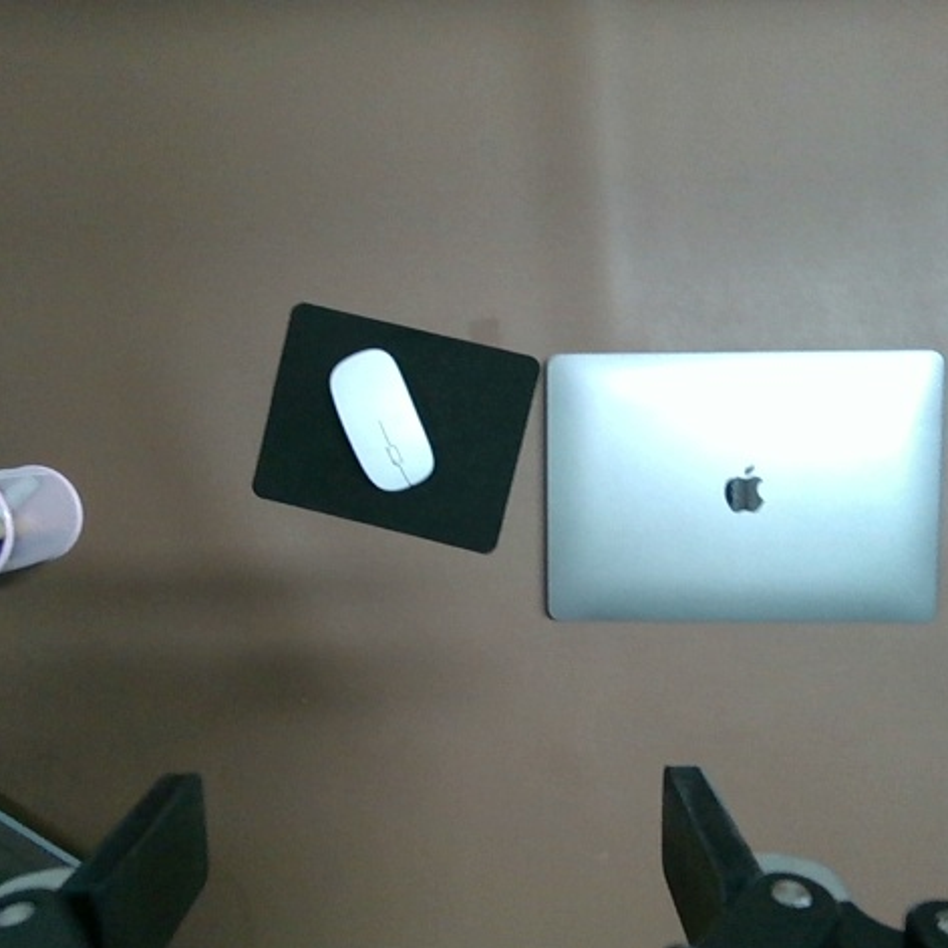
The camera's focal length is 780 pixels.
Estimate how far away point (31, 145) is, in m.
0.634
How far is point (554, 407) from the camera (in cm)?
61.3
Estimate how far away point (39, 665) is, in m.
0.666
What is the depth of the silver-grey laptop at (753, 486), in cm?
60.2
